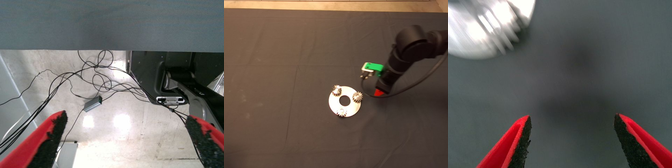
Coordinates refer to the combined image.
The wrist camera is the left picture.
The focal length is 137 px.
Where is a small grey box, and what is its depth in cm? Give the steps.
Pixel: (93, 104)
Endpoints: (83, 109), (102, 98)
Apparent span = √((102 − 83)² + (109 − 98)²) = 22 px
True span ≈ 22.5 cm
Distance = focal length × true span ÷ apparent span = 137 × 22.5 ÷ 22 = 140.1 cm
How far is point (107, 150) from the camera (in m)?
2.054
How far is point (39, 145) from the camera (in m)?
0.066
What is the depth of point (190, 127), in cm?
9.1
